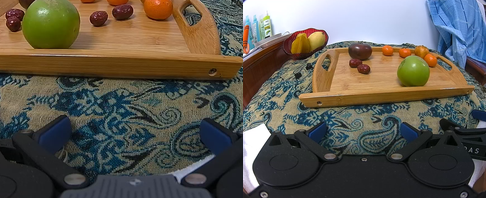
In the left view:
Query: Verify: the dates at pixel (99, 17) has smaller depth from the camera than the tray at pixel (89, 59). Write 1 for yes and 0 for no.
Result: 0
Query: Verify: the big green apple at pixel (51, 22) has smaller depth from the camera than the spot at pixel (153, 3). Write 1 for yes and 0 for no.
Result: 1
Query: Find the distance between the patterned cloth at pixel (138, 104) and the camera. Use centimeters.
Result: 17.2
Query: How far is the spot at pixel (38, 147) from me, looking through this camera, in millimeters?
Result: 76
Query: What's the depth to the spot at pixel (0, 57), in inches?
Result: 6.9
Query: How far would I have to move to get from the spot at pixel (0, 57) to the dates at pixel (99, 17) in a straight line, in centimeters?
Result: 13.3
